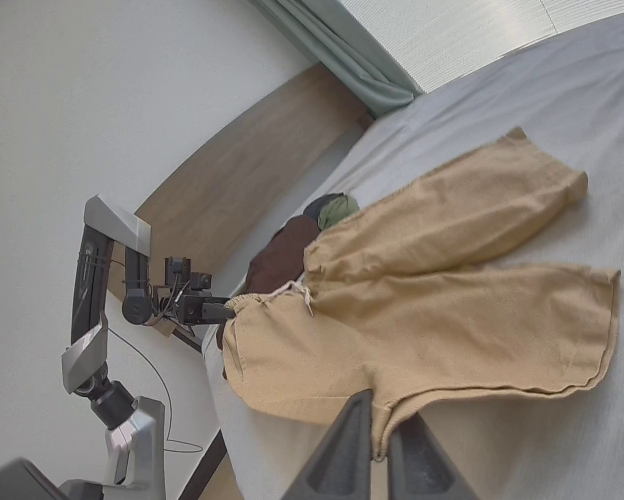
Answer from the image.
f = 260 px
Q1. how far away is the surface at x=305, y=313 from the surface at x=414, y=222
Write numbers in words.
A1. Twenty-one centimetres.

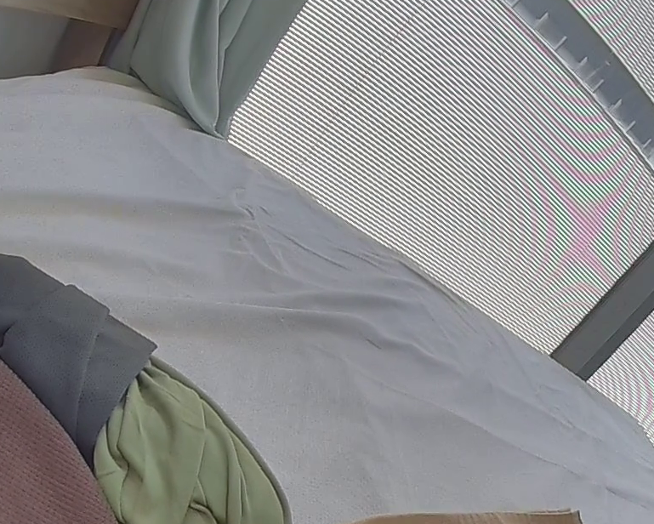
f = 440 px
Q2. how far away is the surface at x=145, y=308 from the surface at x=444, y=187
Write numbers in words.
A2. One hundred centimetres.

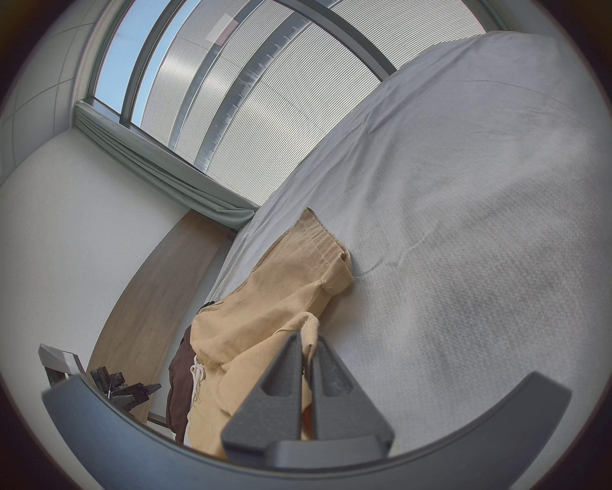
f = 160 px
Q3. how far away is the surface at x=403, y=130 from the surface at x=183, y=160
Write numbers in words.
A3. One hundred forty-seven centimetres.

